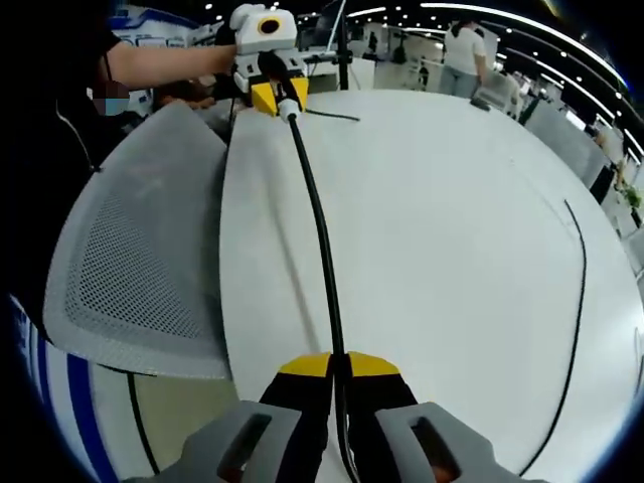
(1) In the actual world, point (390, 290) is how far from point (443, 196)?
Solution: 16.0 cm.
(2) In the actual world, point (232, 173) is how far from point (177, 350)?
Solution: 27.3 cm.
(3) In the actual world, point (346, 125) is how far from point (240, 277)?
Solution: 36.0 cm.
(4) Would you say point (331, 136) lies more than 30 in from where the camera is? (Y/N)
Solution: N.
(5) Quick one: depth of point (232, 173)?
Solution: 30.4 cm.
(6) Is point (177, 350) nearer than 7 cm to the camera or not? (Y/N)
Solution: N.
